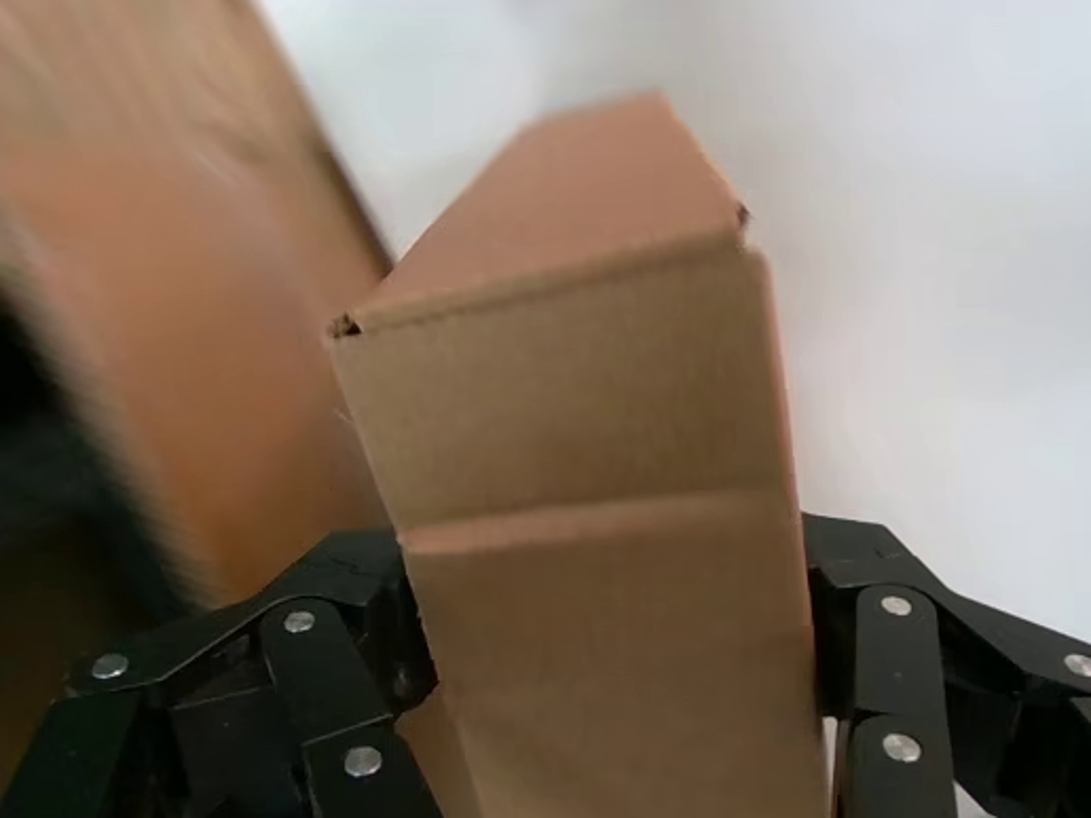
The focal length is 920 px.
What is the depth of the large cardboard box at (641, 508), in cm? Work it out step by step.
Real size ≈ 5.3 cm
Endpoints: (402, 543), (793, 487)
Size in pixels = √((793 - 402)² + (543 - 487)²) = 395 px
Depth = focal length · real size / size in pixels = 920 · 5.3 / 395 = 12.3 cm
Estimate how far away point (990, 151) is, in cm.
31.0
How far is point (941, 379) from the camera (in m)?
0.34
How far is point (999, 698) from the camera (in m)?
0.12
